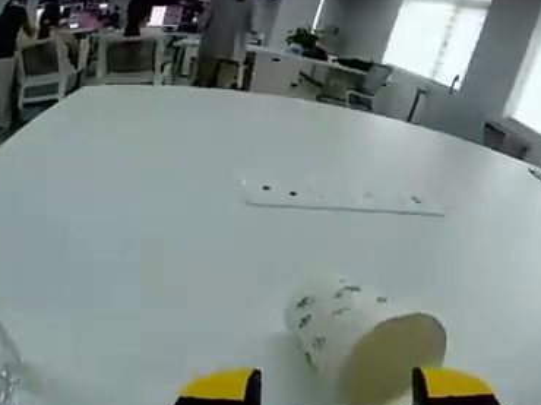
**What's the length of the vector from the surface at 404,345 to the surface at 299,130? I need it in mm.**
530 millimeters

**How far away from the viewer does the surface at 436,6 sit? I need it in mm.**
3020 millimeters

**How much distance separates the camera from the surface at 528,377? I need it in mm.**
168 millimeters

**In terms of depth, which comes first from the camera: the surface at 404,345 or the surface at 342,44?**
the surface at 404,345

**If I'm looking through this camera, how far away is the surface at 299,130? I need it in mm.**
607 millimeters

